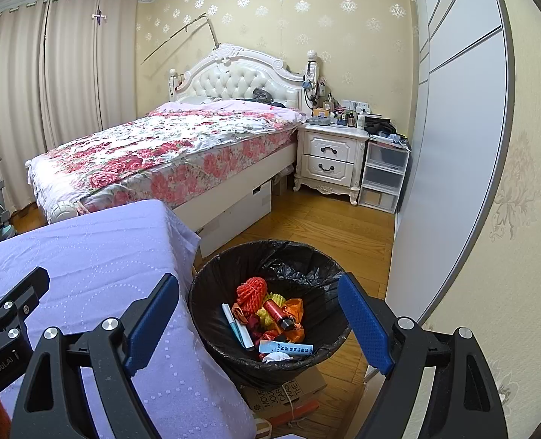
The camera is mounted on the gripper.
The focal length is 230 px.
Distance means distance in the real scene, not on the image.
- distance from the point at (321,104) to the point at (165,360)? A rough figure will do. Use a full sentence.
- Measured point to point, the point at (321,104) and the point at (165,360) are 206 centimeters apart.
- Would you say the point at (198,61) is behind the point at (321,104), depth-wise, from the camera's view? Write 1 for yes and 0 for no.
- 1
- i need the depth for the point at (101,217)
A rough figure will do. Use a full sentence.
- Along the camera's viewing axis, the point at (101,217) is 40 centimeters out.
